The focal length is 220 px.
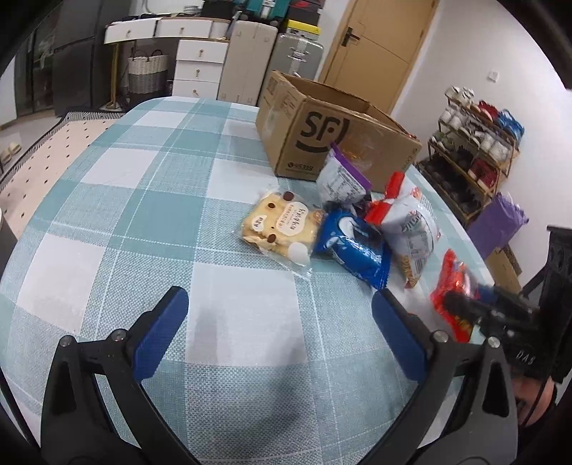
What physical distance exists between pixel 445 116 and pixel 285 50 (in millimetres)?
1327

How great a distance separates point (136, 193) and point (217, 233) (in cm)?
9.5

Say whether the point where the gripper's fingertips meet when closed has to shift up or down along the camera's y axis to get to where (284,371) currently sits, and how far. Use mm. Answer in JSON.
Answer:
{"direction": "down", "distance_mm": 55}

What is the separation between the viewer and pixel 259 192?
232 millimetres

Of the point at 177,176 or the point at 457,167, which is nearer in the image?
the point at 177,176

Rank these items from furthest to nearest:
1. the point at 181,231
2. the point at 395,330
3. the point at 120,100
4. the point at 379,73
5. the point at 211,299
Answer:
1. the point at 379,73
2. the point at 120,100
3. the point at 181,231
4. the point at 211,299
5. the point at 395,330

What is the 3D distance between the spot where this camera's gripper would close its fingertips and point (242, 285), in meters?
0.035

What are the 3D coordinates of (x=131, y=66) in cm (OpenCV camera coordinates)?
(-112.4, -120.0, 102.9)

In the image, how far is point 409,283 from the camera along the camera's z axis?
194 millimetres

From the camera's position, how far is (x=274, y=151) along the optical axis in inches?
10.36

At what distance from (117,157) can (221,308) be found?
22.2 cm

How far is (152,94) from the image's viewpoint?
1.268 meters

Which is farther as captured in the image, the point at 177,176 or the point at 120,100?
the point at 120,100

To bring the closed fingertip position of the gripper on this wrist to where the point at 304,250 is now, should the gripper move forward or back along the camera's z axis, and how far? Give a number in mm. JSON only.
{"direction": "forward", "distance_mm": 42}

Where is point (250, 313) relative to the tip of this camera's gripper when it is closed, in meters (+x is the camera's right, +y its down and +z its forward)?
(-0.020, 0.024, 0.008)

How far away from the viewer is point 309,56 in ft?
4.054

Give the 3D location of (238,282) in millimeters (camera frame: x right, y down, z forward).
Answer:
(-30, 40, 153)

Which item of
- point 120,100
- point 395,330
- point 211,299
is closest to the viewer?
point 395,330

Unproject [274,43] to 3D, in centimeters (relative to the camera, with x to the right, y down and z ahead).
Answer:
(-4.2, -129.0, 115.9)

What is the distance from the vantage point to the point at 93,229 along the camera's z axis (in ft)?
0.447

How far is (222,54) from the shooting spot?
1.161 meters

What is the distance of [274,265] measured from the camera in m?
0.172

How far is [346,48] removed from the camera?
1599mm

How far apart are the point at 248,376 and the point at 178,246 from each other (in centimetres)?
10.6

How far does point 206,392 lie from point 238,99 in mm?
1723

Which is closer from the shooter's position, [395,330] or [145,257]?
[395,330]

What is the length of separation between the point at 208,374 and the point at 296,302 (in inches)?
3.17
